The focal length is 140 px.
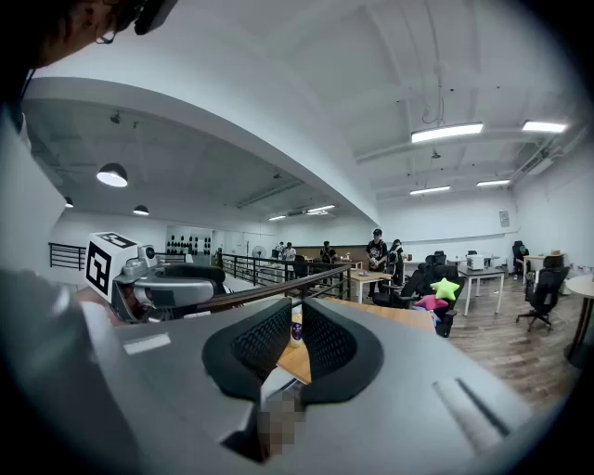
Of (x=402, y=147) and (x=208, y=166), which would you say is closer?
(x=402, y=147)

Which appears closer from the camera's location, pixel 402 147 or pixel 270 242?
pixel 402 147

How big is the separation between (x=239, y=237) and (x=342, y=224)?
15.846 ft

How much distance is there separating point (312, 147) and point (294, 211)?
479.7 cm

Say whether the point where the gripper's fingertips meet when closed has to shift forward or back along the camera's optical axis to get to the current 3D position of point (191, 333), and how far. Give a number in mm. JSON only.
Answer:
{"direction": "back", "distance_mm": 59}

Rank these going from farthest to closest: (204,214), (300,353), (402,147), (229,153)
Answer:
1. (204,214)
2. (229,153)
3. (402,147)
4. (300,353)

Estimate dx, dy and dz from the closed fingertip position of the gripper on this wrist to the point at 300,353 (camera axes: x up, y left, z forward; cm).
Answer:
(-56.8, -2.2, 48.0)

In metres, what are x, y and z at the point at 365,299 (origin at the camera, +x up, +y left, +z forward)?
(-1.792, -1.799, 3.305)

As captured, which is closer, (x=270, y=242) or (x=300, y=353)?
(x=300, y=353)

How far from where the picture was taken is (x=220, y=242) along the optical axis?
6016mm

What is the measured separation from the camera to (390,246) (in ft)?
16.490

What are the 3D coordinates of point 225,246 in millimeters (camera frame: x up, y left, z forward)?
(-655, 3212, 5905)

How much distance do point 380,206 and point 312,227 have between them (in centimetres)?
317.8

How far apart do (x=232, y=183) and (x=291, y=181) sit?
2.103 m

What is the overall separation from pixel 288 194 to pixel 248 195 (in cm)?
171.2

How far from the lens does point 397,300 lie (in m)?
1.701

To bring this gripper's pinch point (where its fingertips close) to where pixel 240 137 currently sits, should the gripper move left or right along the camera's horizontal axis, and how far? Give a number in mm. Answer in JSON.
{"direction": "left", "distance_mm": 455}

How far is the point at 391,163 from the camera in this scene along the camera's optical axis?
10.699ft

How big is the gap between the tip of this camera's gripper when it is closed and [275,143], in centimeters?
134.7

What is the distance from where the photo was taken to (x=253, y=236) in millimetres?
6376

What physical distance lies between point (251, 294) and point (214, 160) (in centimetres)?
379.6

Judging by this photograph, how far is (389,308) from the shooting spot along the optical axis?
102.7 centimetres

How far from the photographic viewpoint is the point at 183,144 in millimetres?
2382

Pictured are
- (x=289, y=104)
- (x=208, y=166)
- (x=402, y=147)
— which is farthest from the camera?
(x=208, y=166)

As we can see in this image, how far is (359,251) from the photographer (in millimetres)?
5860

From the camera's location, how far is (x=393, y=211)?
4.999 metres

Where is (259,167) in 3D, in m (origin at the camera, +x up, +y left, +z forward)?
(1.829, 1.077, 3.712)
